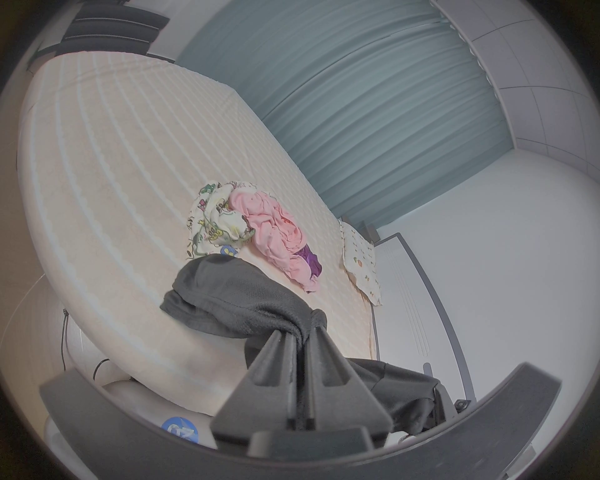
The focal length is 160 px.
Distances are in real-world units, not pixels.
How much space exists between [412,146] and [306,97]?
1.13 m

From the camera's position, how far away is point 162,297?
20.8cm

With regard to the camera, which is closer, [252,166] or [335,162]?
[252,166]

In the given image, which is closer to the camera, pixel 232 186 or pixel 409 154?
pixel 232 186

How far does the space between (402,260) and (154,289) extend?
1.43 metres

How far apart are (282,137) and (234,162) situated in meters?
1.18

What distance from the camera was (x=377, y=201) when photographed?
165.1 cm

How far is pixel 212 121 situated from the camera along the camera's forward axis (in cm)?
54.9

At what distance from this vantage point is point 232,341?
0.877 ft

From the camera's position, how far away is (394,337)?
29.85 inches

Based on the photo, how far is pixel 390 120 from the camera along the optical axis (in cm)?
118.5

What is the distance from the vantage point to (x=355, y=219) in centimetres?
181.8

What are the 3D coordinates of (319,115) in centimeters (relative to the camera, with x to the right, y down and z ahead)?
(19.6, -118.4, 130.1)

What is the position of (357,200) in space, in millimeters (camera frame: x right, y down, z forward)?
(642, -431, 1689)

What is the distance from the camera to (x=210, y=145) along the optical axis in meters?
0.48

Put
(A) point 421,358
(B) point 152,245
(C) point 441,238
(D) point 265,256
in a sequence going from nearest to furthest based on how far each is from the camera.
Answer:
1. (B) point 152,245
2. (D) point 265,256
3. (A) point 421,358
4. (C) point 441,238

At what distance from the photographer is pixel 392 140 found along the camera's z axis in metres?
1.28

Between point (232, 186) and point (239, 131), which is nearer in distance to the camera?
point (232, 186)

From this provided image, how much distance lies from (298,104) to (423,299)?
1.89 m

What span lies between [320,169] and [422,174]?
108.6cm

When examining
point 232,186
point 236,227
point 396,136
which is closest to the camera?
point 236,227

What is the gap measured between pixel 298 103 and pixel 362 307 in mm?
1805

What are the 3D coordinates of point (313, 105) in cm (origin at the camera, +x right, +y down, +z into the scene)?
(13.3, -126.9, 126.2)
